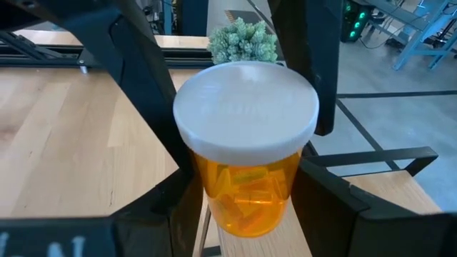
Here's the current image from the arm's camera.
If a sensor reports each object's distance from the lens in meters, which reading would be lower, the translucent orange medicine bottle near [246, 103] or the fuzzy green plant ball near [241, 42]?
the translucent orange medicine bottle
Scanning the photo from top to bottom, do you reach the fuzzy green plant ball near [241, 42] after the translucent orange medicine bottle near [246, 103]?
no
